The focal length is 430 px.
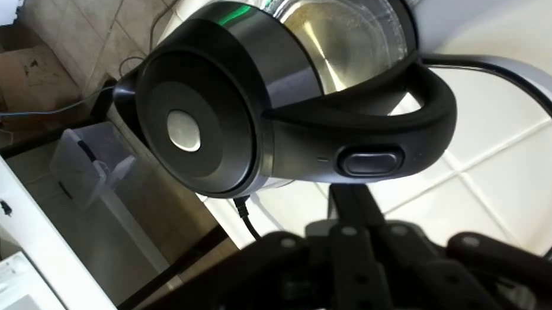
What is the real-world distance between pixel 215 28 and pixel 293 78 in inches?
2.14

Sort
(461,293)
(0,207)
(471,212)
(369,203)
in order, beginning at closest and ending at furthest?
(461,293) < (369,203) < (471,212) < (0,207)

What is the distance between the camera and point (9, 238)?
187.4 centimetres

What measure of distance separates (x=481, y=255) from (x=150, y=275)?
2.64 m

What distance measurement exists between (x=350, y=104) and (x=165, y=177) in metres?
2.13

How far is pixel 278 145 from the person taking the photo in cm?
24.6

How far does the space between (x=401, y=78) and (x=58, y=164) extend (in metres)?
2.43

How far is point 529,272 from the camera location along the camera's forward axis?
107 mm

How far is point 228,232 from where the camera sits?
678 mm

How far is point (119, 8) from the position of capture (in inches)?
79.40

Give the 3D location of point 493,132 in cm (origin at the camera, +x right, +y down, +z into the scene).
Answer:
(20.0, -2.1, 40.7)

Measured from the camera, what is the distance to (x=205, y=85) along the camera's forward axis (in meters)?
0.25

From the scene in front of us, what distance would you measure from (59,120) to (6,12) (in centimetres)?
66.5

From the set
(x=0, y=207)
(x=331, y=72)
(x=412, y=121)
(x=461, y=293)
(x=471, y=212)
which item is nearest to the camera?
(x=461, y=293)

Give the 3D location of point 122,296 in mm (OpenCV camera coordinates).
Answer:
(-850, 788, 2375)

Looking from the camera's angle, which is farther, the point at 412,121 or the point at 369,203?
the point at 412,121

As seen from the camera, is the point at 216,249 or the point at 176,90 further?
the point at 216,249

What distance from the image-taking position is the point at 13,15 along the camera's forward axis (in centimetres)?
245.0

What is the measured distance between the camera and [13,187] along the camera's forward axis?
1650 mm

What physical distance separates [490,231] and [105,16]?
6.856 feet

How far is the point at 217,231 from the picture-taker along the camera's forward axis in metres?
2.23

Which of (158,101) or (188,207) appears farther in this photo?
(188,207)

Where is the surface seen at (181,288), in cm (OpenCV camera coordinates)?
(-2.2, 3.1, 9.9)
